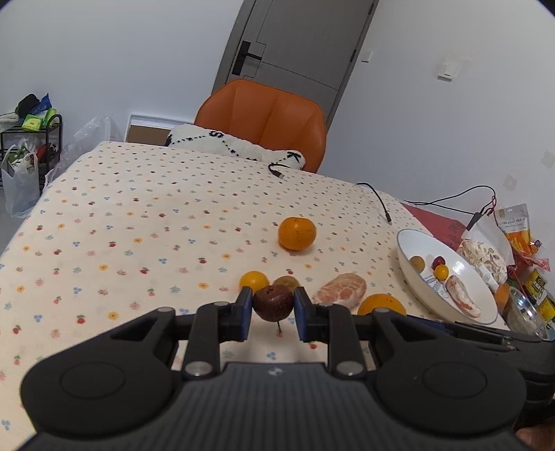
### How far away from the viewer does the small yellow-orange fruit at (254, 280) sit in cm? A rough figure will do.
21 centimeters

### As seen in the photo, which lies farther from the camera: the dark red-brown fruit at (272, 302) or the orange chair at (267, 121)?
the orange chair

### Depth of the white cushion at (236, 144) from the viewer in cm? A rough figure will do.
82 centimeters

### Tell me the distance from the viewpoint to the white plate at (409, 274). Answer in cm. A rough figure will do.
29 centimeters

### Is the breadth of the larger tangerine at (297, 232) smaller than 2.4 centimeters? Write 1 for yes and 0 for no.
0

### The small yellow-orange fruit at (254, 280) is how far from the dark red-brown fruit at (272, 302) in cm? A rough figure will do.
7 centimeters

